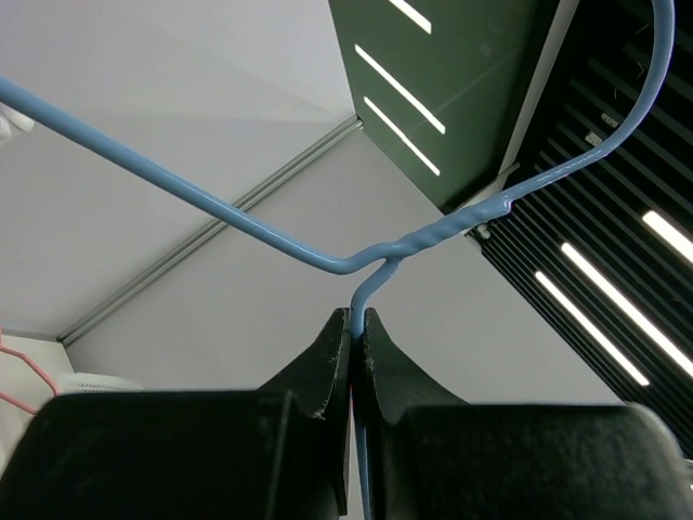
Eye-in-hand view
1. What is the direct line distance between point (7, 115) and point (257, 171)? Use cm. Reply in plain English.
It's about 63.4 centimetres.
2. What's the range from the camera to point (428, 345)? Use cm. Reply in plain English.
Its depth is about 92.6 centimetres.
3. Camera-to-point (289, 112) range? Use cm. Reply in plain English.
It's roughly 95.2 centimetres from the lens.
